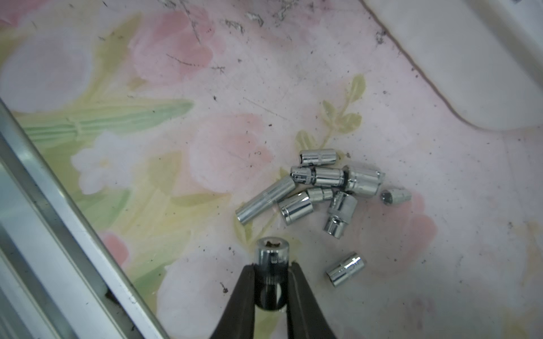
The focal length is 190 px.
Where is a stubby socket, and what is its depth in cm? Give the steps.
Position in the image: (342, 207)
Edges: (331, 234), (347, 194)
Size in the image = √((347 - 331)² + (234 - 194)²) = 43 px
Actual size ≈ 2.9 cm
Distance from the camera = focal length · actual size / size in the image = 190 · 2.9 / 43 = 12.8 cm
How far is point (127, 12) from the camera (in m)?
0.157
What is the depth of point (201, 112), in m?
0.150
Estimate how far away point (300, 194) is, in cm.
13.4
